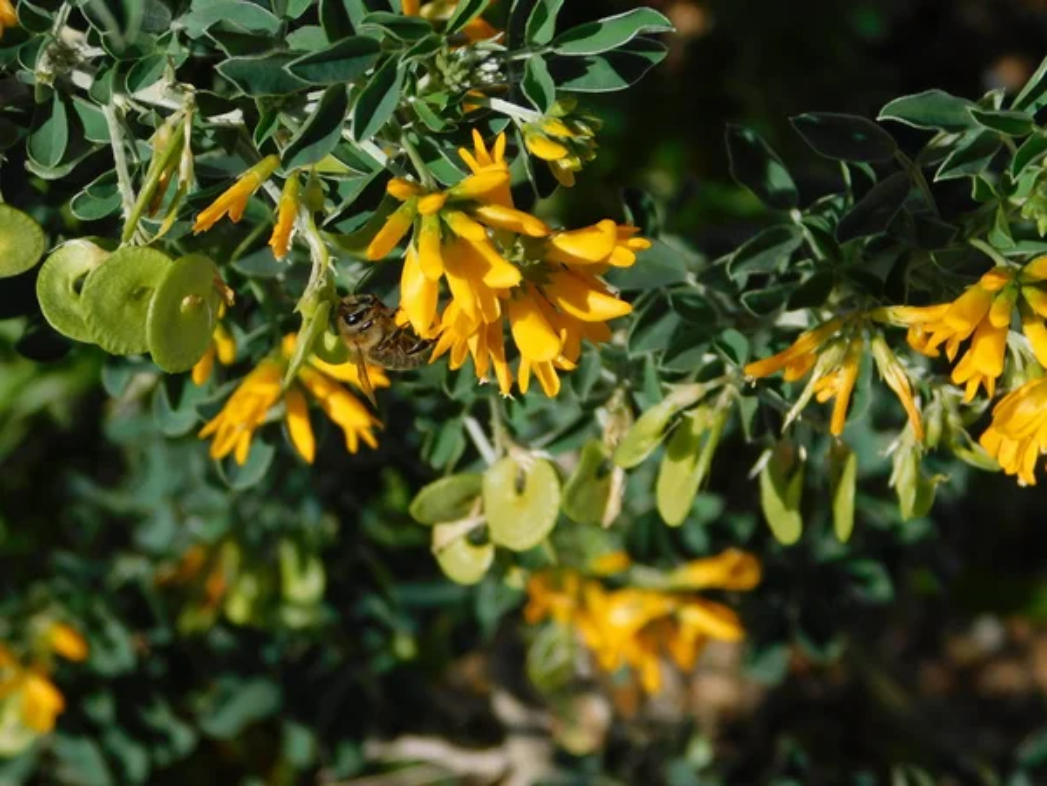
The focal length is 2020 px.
The seed pod near (681, 468) — depth?
A) 251 mm B) 518 mm
Answer:
A
Along the viewing direction, how far away is the flower cluster near (501, 275)?
A) 144 mm B) 297 mm C) 207 mm D) 427 mm
Answer:
C
Work out how far the green leaf near (609, 32) is from the camera's viewpoint.
A) 990 mm B) 472 mm C) 225 mm D) 107 mm
Answer:
C
How much distance separates the camera from the point at (316, 72)?
A) 52 mm B) 105 mm C) 426 mm D) 212 mm
Answer:
D
What is the direct line distance between the seed pod near (681, 468) and the flower cluster near (501, 275)?
A) 53 mm B) 36 mm
Answer:
A
How far does the point at (510, 517) lie from the point of view of this shot?
A) 151 mm B) 254 mm
Answer:
B
What's the range from the camera to the honey bee near (377, 337)?
A) 233 mm B) 1042 mm C) 493 mm
Answer:
A
